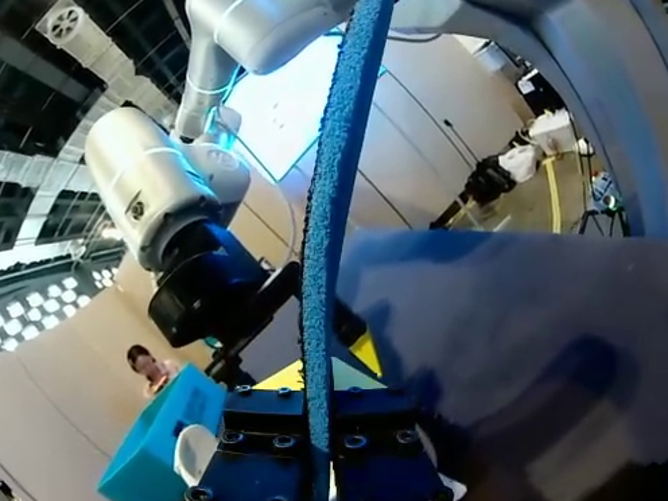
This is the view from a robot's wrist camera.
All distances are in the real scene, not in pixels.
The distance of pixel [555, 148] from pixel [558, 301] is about 2.14 m.
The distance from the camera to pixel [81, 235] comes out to 4.14 m.
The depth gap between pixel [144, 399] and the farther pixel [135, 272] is 0.43 m.
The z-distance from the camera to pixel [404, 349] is 0.34 m.
